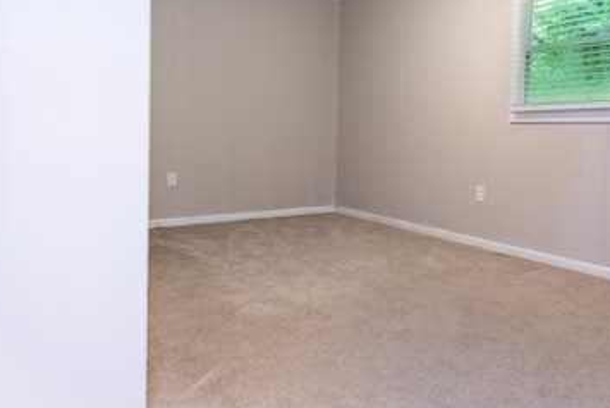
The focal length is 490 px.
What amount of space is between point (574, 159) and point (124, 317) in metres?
2.91

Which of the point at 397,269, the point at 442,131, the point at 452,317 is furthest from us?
the point at 442,131

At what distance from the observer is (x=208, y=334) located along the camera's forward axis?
2.24 m

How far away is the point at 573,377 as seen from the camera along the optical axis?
1744 millimetres

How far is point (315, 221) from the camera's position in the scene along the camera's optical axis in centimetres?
487

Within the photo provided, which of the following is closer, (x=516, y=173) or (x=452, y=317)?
(x=452, y=317)

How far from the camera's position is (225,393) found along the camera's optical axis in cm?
175

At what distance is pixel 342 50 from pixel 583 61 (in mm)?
2696

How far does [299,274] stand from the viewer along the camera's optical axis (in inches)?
123

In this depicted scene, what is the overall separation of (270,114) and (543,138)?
2.70m

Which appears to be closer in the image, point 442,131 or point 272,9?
point 442,131

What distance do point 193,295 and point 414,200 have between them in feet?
7.63

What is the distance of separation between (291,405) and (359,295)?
112 cm

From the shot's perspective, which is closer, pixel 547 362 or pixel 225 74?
pixel 547 362

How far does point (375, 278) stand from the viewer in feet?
9.93

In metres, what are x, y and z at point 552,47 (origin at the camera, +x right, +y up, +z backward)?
(1.69, 1.07, -3.10)

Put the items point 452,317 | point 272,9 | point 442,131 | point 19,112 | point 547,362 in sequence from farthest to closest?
point 272,9 > point 442,131 > point 452,317 > point 547,362 > point 19,112

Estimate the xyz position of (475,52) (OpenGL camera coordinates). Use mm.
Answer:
(1345, 1194, -3652)

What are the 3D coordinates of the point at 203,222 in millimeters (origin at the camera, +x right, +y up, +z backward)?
(-920, -155, -4773)

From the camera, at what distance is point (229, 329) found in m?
2.29

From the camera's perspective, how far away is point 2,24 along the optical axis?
0.92 m

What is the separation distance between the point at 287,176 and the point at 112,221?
4135mm

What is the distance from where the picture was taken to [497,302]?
8.37 ft
